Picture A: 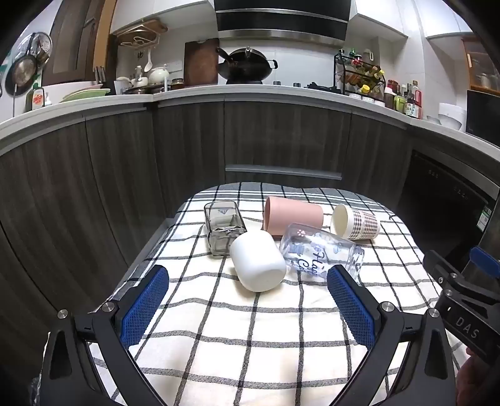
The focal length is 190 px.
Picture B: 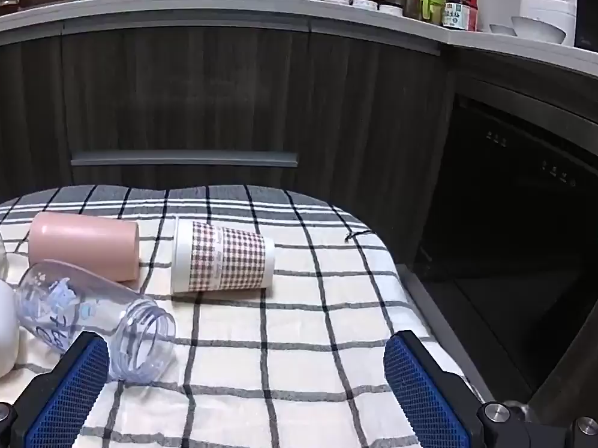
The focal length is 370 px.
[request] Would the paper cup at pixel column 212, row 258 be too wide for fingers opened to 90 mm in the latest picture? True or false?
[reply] False.
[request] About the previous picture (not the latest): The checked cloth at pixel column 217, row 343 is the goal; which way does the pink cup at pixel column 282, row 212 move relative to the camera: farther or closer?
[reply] Closer.
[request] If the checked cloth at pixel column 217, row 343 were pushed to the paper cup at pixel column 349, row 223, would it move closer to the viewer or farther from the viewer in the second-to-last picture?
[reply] Farther.
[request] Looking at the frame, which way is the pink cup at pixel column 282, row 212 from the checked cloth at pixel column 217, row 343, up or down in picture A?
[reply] Up.
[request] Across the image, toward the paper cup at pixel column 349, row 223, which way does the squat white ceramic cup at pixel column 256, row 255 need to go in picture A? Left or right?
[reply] Right.
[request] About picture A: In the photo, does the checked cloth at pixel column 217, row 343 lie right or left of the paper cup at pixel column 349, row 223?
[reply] Left.
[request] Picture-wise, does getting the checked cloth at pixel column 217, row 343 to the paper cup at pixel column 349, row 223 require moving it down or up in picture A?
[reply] Up.
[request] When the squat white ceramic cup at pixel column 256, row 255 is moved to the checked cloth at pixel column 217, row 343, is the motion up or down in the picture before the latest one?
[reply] Down.
